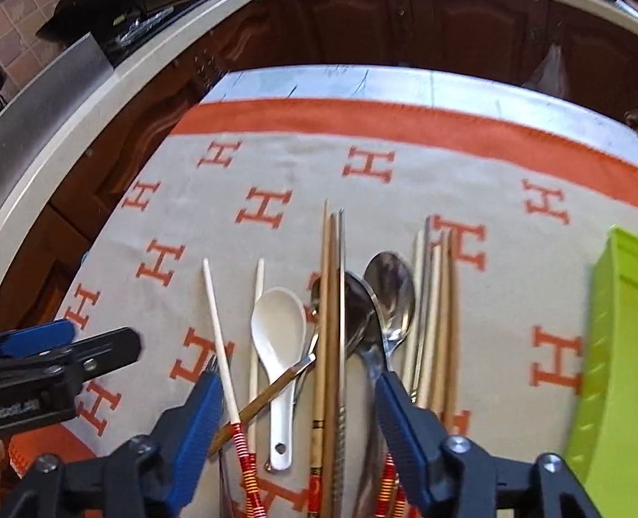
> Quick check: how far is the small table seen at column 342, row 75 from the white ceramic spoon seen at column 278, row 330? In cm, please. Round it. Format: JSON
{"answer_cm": 37}
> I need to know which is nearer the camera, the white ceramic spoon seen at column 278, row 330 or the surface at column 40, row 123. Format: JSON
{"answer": "white ceramic spoon seen at column 278, row 330"}
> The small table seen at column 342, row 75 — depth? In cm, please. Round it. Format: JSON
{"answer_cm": 42}
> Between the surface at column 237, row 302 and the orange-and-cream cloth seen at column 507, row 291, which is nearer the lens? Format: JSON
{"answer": "orange-and-cream cloth seen at column 507, row 291"}
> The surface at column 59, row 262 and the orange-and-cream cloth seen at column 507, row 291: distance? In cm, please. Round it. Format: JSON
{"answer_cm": 52}
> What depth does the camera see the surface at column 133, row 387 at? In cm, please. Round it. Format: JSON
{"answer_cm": 23}
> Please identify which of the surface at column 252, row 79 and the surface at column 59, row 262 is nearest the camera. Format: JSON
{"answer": "surface at column 59, row 262"}
